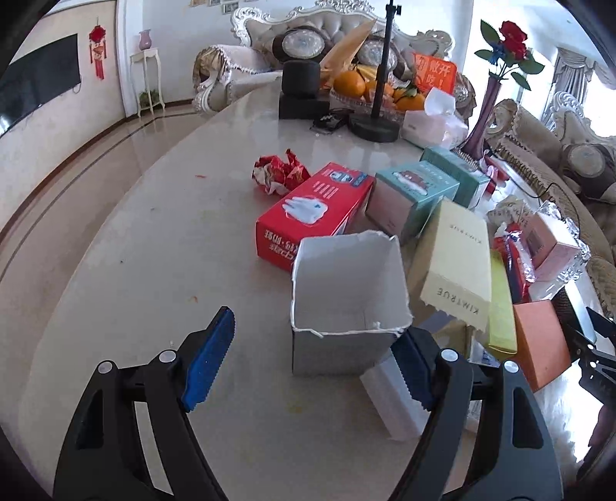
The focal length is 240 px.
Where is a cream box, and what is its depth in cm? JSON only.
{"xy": [458, 261], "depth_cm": 11.8}
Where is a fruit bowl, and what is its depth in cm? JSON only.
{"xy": [369, 88], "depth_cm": 42.1}
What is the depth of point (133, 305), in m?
0.13
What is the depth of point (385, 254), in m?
0.10
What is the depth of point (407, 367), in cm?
7.8
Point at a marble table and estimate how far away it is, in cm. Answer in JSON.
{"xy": [154, 270], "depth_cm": 15.3}
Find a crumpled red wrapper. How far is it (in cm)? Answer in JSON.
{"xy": [279, 173], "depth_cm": 19.9}
